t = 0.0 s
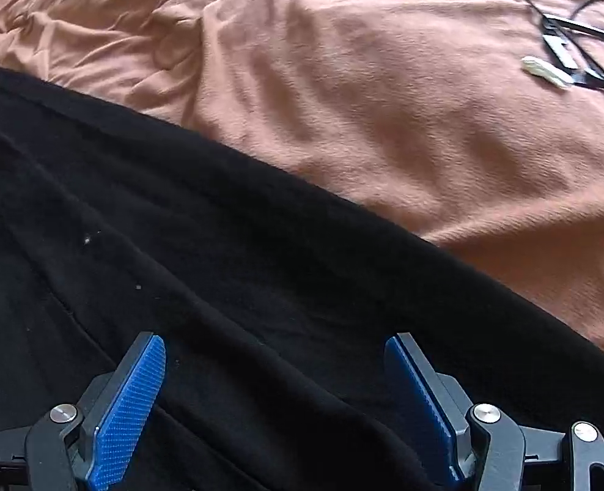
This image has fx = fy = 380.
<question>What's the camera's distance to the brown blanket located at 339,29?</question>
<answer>8.9 inches</answer>
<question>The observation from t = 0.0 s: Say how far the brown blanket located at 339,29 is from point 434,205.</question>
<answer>5.5 inches</answer>
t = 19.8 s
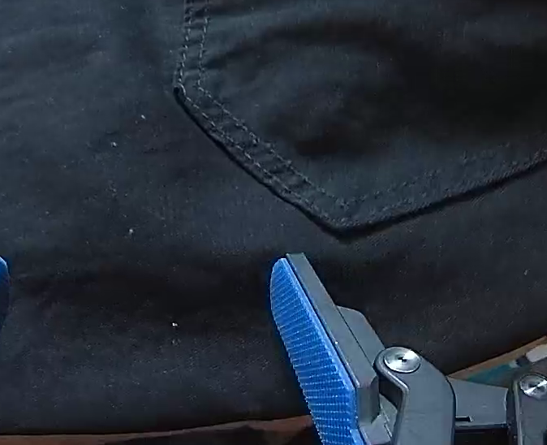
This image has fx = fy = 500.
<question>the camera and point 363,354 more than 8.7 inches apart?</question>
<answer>nope</answer>
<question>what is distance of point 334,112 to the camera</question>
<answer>6.3 inches</answer>
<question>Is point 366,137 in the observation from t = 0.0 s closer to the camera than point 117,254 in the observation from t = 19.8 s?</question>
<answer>nope</answer>
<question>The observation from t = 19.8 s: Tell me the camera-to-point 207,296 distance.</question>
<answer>5.9 inches</answer>
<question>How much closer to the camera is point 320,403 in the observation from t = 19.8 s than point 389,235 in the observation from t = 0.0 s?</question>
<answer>2.1 inches</answer>
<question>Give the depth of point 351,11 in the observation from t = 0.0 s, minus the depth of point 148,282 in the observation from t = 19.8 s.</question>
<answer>3.2 inches</answer>
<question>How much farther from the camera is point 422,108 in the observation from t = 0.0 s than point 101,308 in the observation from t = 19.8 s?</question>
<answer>1.5 inches</answer>
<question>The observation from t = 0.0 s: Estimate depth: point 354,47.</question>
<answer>8.5 inches</answer>
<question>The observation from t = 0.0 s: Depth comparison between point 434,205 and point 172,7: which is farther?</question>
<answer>point 172,7</answer>
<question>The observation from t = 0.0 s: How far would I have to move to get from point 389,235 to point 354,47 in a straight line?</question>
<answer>5.4 inches</answer>
